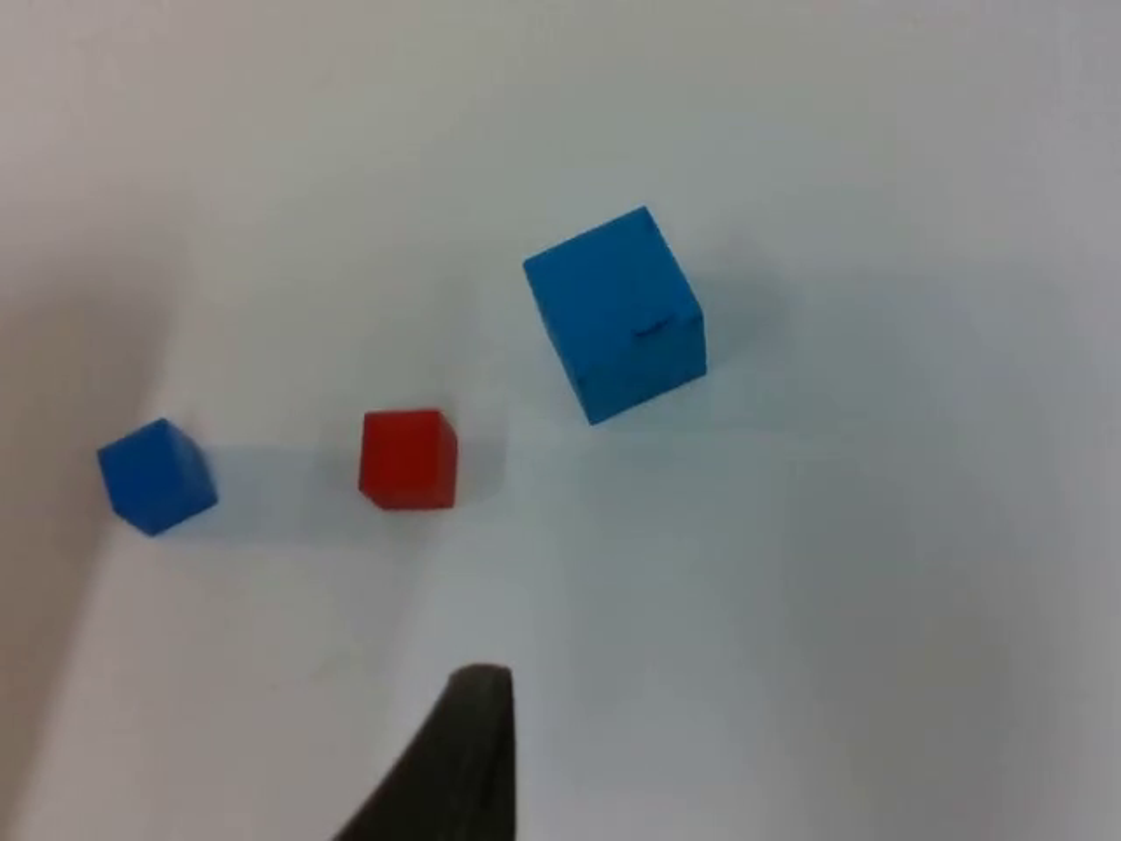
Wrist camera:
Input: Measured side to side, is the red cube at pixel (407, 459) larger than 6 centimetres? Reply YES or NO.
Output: NO
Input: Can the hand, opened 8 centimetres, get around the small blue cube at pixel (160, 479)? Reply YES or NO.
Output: YES
